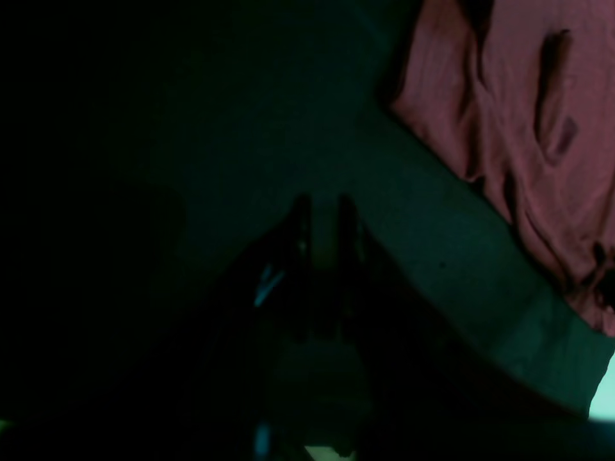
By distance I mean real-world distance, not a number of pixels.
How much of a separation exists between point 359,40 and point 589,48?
30.6 centimetres

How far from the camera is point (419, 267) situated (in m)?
0.264

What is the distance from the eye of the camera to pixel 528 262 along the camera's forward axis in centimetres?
36.0

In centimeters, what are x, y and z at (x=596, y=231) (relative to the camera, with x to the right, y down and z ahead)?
(39.4, 0.1, 45.8)

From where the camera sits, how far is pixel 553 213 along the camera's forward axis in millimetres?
357

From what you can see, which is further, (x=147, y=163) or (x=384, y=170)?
(x=384, y=170)

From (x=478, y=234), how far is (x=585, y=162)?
0.728 feet

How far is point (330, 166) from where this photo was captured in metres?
0.200

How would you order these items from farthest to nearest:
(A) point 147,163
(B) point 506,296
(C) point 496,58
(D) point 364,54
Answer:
(B) point 506,296 > (C) point 496,58 > (D) point 364,54 > (A) point 147,163

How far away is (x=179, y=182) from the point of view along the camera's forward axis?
0.520 feet

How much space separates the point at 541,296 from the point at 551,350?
117 millimetres

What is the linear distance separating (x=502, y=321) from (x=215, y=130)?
34.4 centimetres

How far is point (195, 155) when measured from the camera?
160 millimetres

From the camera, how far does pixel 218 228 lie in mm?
173

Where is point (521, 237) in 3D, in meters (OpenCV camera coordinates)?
(0.209, 0.007, 0.333)

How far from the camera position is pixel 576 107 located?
1.154ft

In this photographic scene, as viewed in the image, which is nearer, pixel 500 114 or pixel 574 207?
pixel 500 114

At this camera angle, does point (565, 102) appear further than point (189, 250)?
Yes

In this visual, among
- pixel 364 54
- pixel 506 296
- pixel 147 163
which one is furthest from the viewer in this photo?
pixel 506 296

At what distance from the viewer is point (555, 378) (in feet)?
1.586

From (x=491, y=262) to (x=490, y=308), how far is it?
5.2 cm

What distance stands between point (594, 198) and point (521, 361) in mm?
231

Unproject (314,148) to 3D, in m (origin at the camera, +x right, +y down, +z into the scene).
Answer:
(0.004, -0.045, 0.191)
